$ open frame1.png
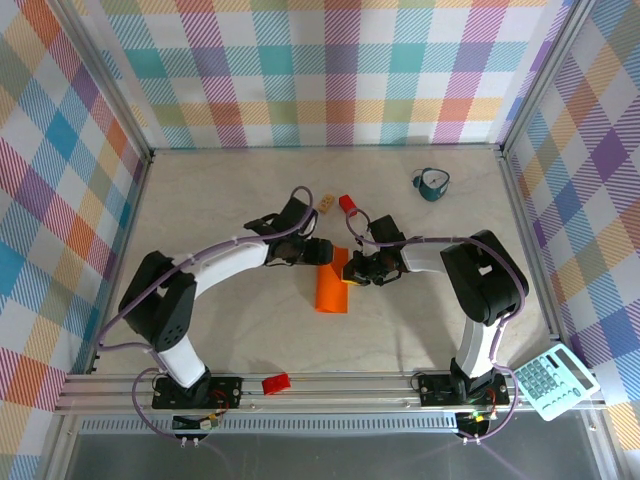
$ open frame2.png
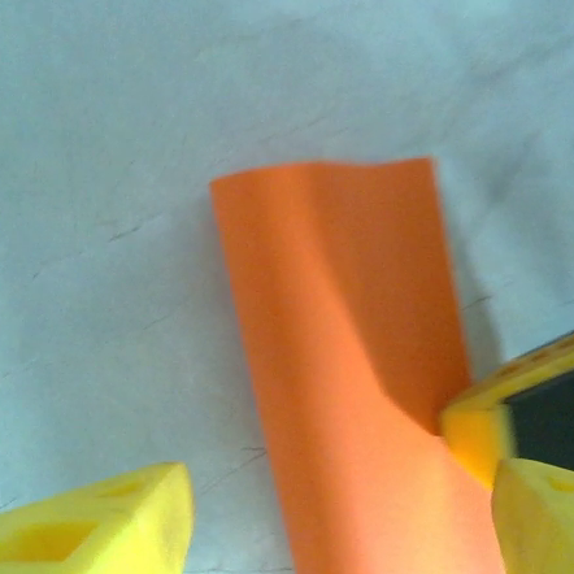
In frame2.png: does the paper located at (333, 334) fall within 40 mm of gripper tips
no
